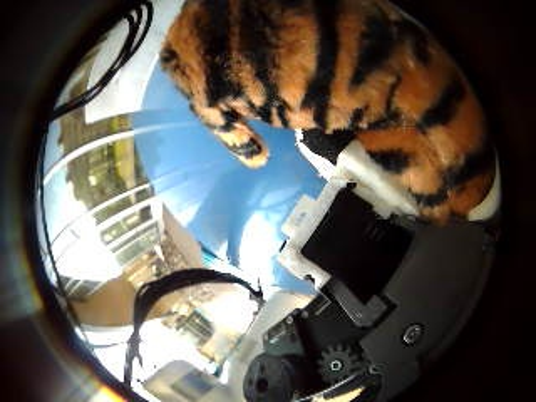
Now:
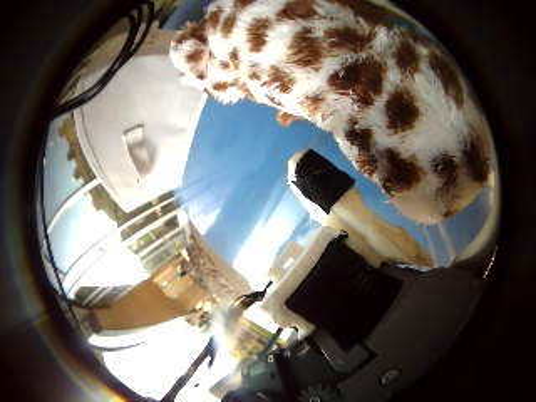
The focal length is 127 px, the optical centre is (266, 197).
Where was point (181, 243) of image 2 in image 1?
[155, 238]
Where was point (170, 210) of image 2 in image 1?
[143, 198]
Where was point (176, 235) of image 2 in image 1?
[149, 228]
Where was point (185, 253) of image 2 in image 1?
[159, 250]
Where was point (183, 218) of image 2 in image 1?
[157, 210]
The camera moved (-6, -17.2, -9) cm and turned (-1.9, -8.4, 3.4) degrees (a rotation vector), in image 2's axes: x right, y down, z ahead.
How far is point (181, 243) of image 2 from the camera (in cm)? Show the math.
Match in image 1: (155, 238)
Lens distortion: too large to triangulate
Depth by eye: about 354.0 cm
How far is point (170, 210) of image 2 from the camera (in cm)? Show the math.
Match in image 1: (143, 198)
Lens distortion: too large to triangulate
Depth by eye: about 227.4 cm
